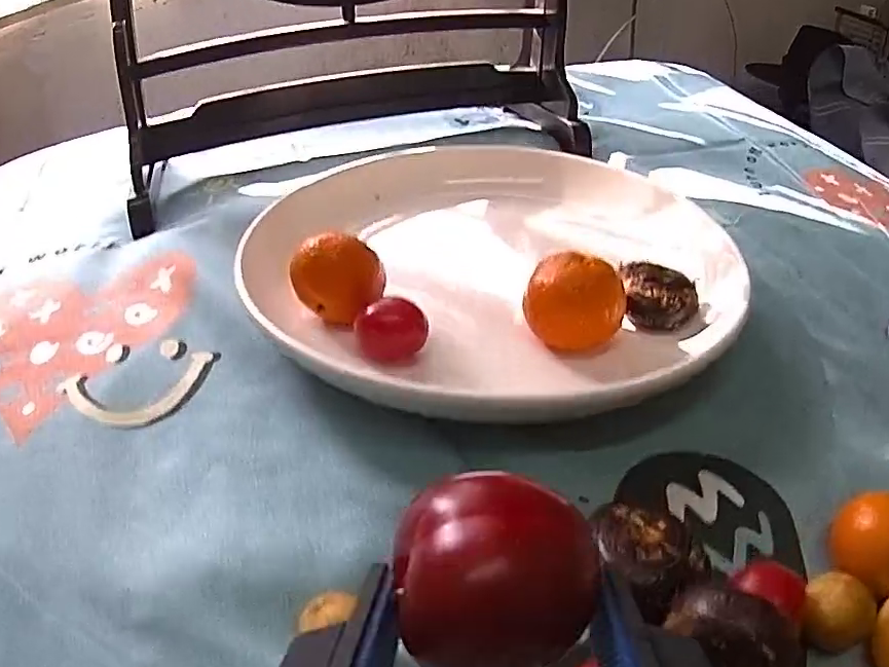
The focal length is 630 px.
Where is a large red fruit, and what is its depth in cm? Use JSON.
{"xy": [494, 556], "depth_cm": 10.1}
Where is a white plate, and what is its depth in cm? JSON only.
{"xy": [460, 222], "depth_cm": 37.0}
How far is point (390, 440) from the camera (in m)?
0.245
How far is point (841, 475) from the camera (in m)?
0.239
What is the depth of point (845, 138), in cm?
95.3
